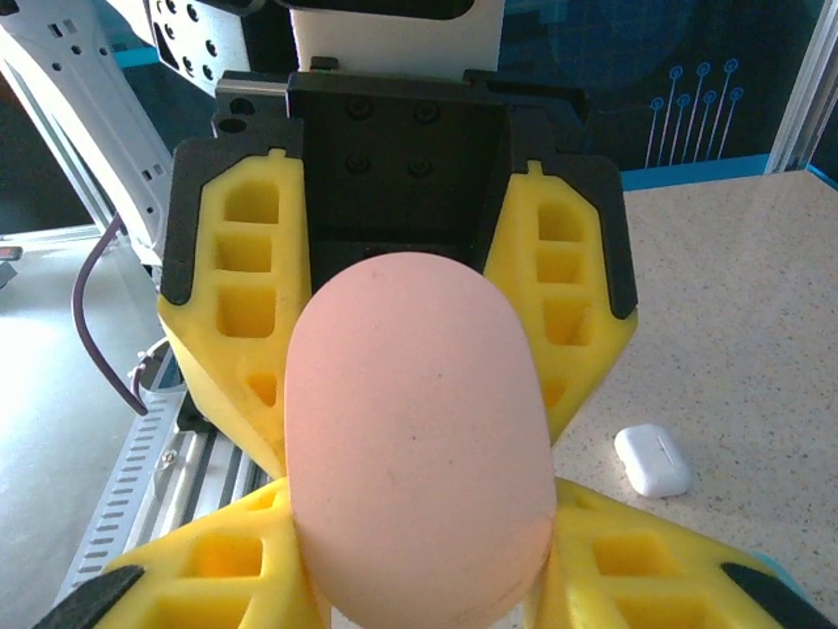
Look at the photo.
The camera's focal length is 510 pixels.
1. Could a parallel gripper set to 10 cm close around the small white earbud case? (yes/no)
yes
